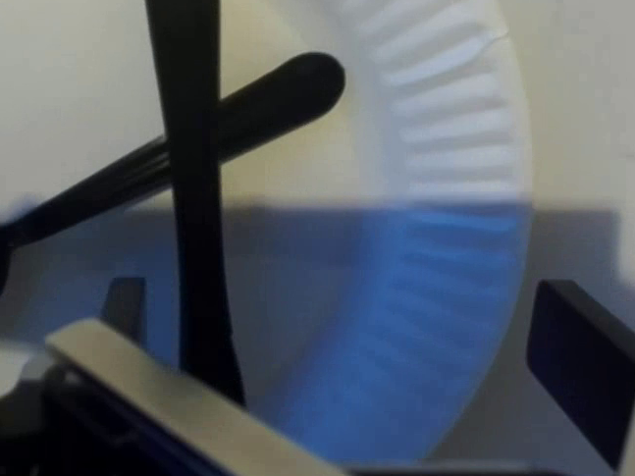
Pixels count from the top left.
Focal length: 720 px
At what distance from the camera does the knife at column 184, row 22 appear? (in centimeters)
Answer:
16.6 centimeters
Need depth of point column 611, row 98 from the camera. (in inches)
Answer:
7.9 inches
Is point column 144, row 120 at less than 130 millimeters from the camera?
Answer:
no
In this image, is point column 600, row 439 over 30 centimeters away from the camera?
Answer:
no
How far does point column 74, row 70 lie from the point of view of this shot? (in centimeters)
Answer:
17.7 centimeters
